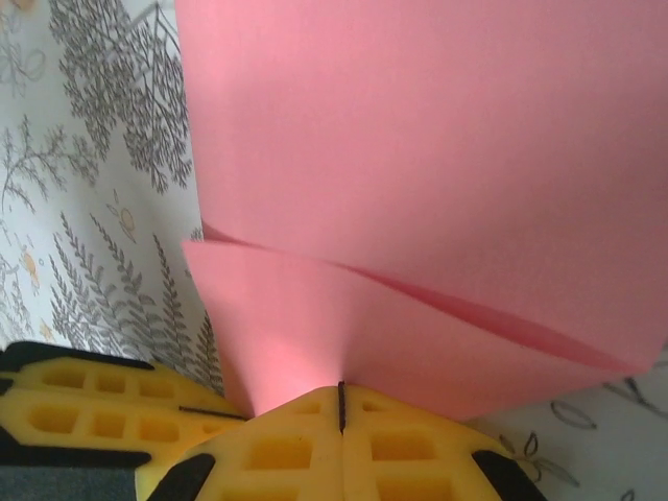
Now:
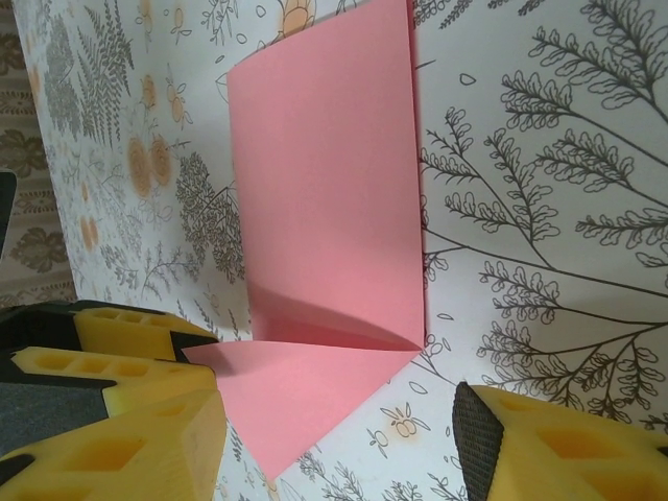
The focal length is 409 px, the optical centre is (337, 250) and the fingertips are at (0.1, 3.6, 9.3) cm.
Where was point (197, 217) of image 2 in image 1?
[94, 70]
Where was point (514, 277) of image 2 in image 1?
out of view
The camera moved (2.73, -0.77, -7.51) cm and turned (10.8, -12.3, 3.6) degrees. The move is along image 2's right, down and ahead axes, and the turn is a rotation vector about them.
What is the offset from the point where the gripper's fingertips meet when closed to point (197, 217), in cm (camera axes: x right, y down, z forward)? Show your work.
Same point in image 1: (94, 70)
Lens distortion: small
Corrected for the turn = (94, 70) rotated by (-10.8, 12.3, -3.6) degrees = (204, 179)
Shift in y = 179 - 217 = -38 px
Pixels from centre = 179 - 250 = -71 px
Depth = (focal length * move down - pixels from centre * move ahead) / shift = (409 * (-0.77) - (-71) * (-7.51)) / (-38) = (-314.93 - 533.21) / (-38) = -848.14 / (-38) = 22.3 cm
Right of the camera = (x - centre x) * depth / focal length = (197 - 337) * 22.3 / 409 = -7.6 cm
Down from the camera = (y - centre y) * depth / focal length = (217 - 250) * 22.3 / 409 = -1.8 cm
Offset = (right, down, depth) - fingertips = (-7.6, -1.8, 22.3) - (0.1, 3.6, 9.3) = (-7.7, -5.4, 13.0) cm
Between the fingers? no
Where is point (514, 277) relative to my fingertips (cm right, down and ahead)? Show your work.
Same point in image 1: out of view, so can't triangulate
Estimated depth ≈ 9.5 cm
Right of the camera = (x - centre x) * depth / focal length = (514 - 337) * 9.5 / 409 = 4.1 cm
Down from the camera = (y - centre y) * depth / focal length = (277 - 250) * 9.5 / 409 = 0.6 cm
Offset = (right, down, depth) - fingertips = (4.1, 0.6, 9.5) - (0.1, 3.6, 9.3) = (4.0, -3.0, 0.2) cm
Between the fingers? no
